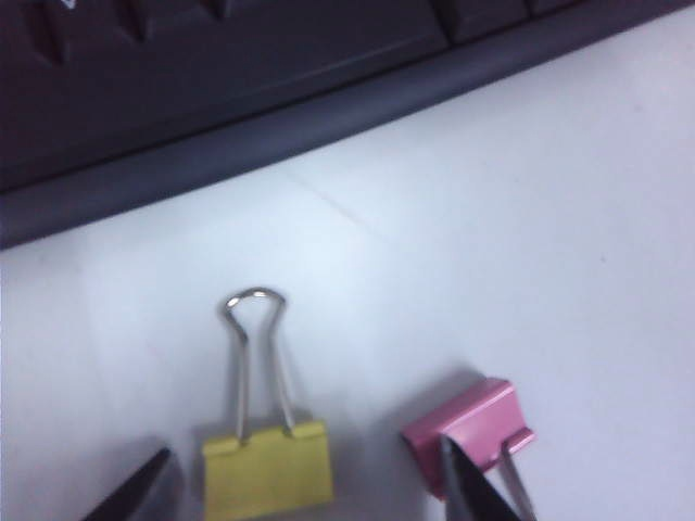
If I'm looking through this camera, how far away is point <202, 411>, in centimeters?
From the lens, point <202, 411> is about 10.4 centimeters away.
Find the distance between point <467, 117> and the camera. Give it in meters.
Point <467, 117> lies at roughly 0.128 meters from the camera.
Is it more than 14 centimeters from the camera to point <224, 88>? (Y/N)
N
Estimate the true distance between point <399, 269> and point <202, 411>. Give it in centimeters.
The distance of point <399, 269> from point <202, 411> is about 5.3 centimeters.
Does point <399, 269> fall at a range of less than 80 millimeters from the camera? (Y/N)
N
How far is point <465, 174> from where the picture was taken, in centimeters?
From the lens, point <465, 174> is about 12.3 centimeters away.
